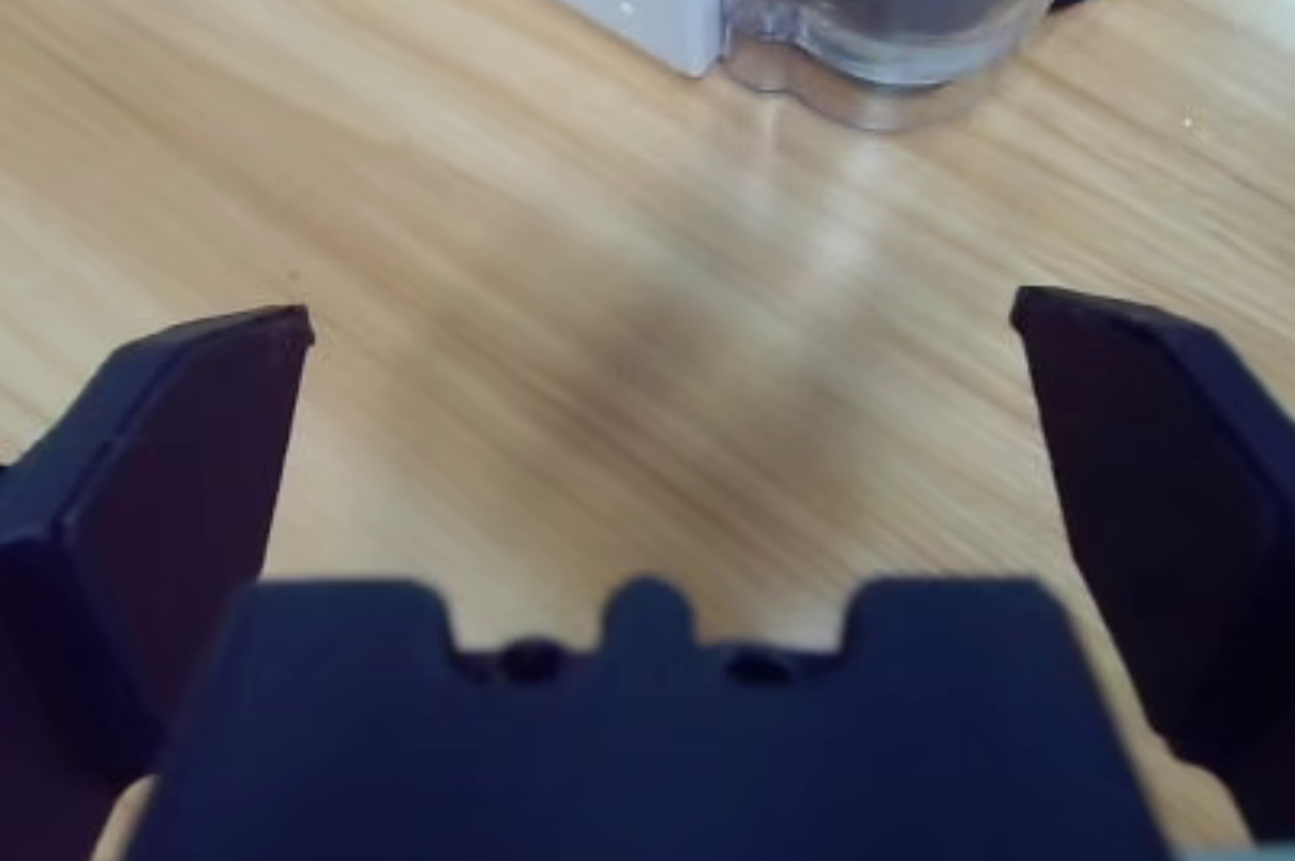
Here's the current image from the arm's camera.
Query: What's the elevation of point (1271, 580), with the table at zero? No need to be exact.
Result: 16 centimeters
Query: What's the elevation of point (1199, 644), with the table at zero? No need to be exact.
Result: 15 centimeters
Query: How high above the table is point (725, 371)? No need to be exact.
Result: 0 centimeters
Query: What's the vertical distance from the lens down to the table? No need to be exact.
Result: 24 centimeters
